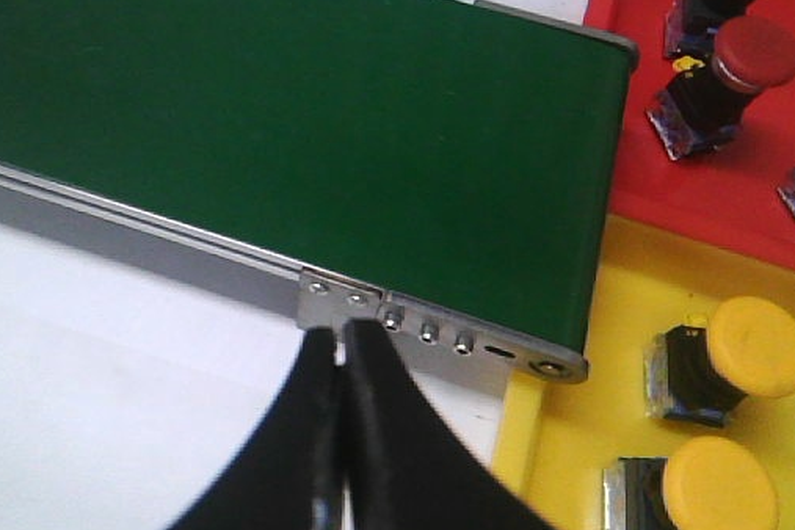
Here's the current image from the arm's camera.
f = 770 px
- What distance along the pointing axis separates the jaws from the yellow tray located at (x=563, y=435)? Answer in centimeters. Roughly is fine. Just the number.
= 18
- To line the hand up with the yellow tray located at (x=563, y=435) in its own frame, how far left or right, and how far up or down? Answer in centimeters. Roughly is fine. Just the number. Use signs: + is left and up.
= [-9, -15]
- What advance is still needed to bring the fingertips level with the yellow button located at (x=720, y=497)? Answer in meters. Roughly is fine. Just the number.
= 0.11
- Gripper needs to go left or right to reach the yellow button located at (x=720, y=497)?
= right
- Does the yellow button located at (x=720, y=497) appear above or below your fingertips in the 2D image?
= below
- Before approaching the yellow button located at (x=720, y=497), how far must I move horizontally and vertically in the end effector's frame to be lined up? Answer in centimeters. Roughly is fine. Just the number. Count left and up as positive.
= [-12, -12]
